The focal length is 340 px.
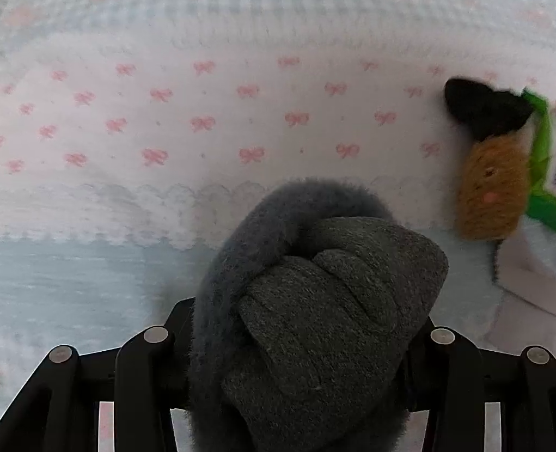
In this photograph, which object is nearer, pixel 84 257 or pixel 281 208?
pixel 281 208

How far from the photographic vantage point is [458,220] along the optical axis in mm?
189

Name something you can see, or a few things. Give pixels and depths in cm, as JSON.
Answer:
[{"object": "bow-print blanket", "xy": [137, 138], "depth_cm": 19.7}, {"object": "rolled grey fleece-lined sock", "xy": [317, 334], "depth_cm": 7.1}]

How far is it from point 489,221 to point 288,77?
16.1 centimetres

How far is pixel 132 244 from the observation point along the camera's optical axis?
18.3cm

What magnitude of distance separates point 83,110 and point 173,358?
0.651 ft

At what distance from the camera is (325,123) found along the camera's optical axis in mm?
208

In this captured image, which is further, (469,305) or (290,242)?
(469,305)

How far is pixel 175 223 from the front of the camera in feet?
0.616

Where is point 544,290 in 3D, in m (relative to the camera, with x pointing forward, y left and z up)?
(0.183, -0.190, -0.053)

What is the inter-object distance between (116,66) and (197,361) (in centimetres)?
22.4

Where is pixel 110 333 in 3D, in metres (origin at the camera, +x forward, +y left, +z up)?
(0.170, 0.097, -0.064)

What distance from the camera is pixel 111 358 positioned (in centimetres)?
7.7

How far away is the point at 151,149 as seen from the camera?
196mm

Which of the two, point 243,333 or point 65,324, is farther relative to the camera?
point 65,324

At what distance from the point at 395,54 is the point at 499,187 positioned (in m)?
0.134

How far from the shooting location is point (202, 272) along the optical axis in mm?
183

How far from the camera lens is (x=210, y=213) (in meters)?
0.191
